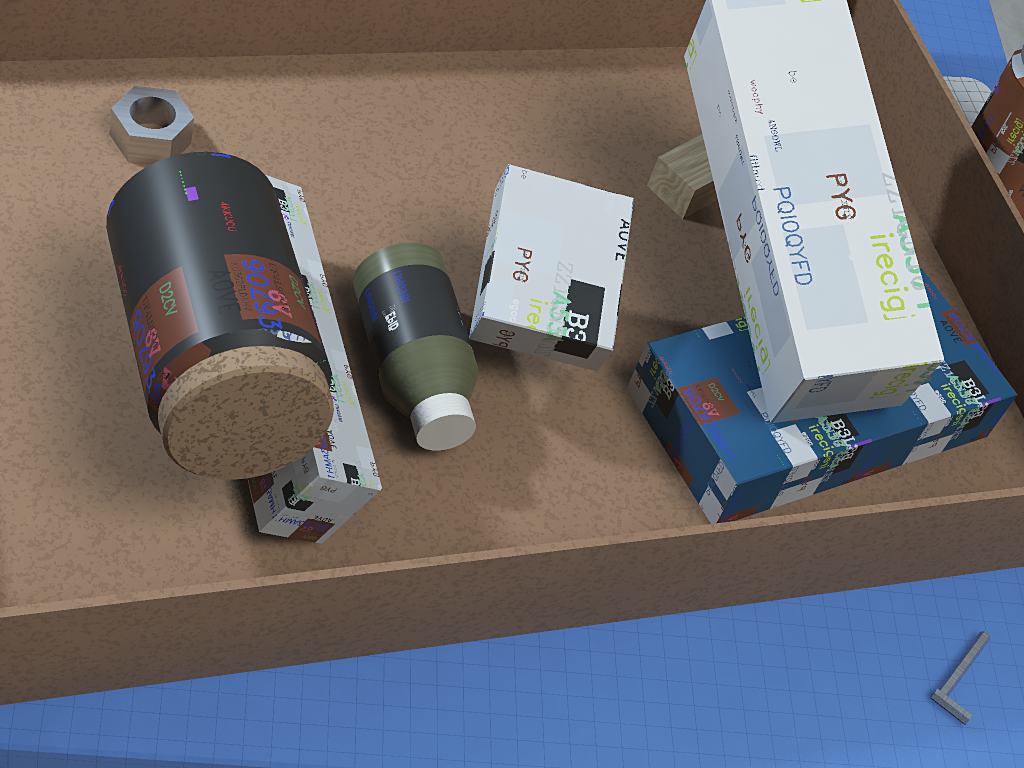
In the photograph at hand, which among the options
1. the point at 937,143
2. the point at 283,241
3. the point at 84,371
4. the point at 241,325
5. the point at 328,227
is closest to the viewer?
the point at 241,325

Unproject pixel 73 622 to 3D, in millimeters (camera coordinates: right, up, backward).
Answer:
(-179, -98, -737)

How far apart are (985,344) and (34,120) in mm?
551

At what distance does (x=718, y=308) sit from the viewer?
1.011 metres

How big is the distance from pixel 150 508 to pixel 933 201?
509mm

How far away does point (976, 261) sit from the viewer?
3.418ft

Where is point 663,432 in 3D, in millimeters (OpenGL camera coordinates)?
(79, -25, -936)

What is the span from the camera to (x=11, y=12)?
98.0 centimetres

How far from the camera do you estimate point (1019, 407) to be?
3.326 feet

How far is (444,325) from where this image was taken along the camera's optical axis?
895mm

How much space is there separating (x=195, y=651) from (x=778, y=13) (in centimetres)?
43.3

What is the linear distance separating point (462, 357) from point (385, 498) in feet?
0.259

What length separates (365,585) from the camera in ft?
2.551

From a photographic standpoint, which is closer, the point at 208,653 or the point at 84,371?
the point at 208,653

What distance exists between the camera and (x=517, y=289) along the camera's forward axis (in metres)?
0.894

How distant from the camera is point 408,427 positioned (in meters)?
0.913

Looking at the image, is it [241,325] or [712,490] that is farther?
[712,490]
